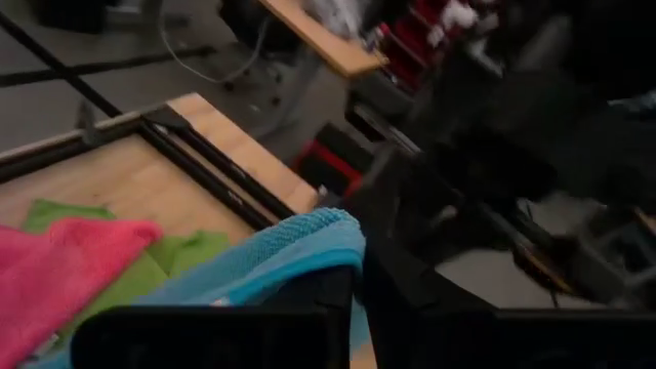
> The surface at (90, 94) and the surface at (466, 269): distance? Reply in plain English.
Between the surface at (90, 94) and the surface at (466, 269), the distance is 2.48 meters.
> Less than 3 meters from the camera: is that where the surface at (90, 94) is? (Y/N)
Y
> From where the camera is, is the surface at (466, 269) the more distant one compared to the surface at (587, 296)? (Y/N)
Y
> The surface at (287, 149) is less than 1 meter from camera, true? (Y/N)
N
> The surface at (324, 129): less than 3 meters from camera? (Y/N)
Y
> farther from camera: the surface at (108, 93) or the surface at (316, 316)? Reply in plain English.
In terms of distance to the camera, between the surface at (108, 93) and the surface at (316, 316) the larger belongs to the surface at (108, 93).
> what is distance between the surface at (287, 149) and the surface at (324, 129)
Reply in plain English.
Going straight from the surface at (287, 149) to the surface at (324, 129) covers 0.42 meters.
